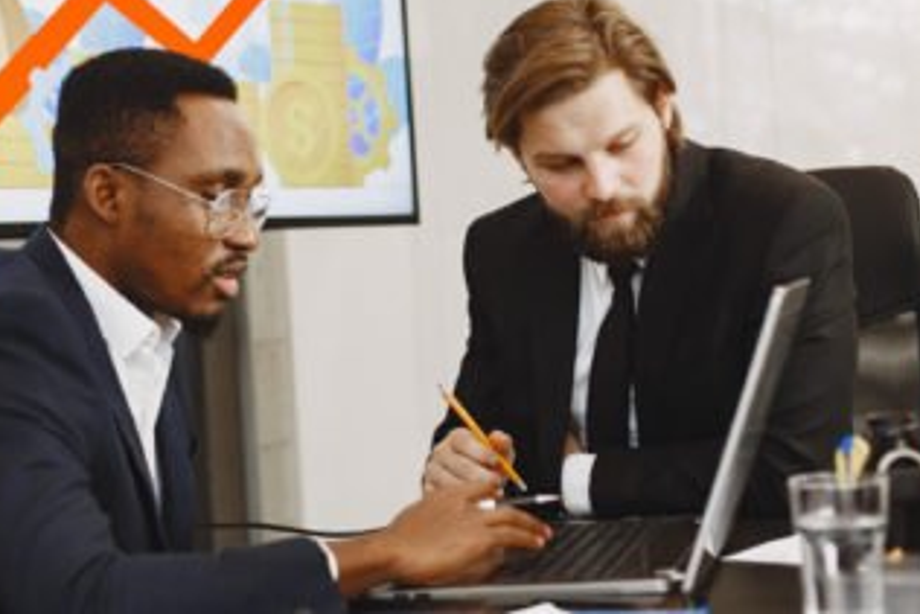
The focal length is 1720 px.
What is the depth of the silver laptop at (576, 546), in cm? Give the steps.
Opposite edges: (380, 599), (808, 279)
Physical span ≈ 44.1 cm
Apparent span = √((808 − 380)² + (599 − 279)²) = 534 px
Depth = focal length × physical span / apparent span = 1720 × 44.1 / 534 = 142.0 cm
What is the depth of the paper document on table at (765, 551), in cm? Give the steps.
Opposite edges: (725, 557), (803, 557)
Physical span ≈ 7.3 cm
Apparent span = 803 − 725 = 78 px
Depth = focal length × physical span / apparent span = 1720 × 7.3 / 78 = 161.0 cm
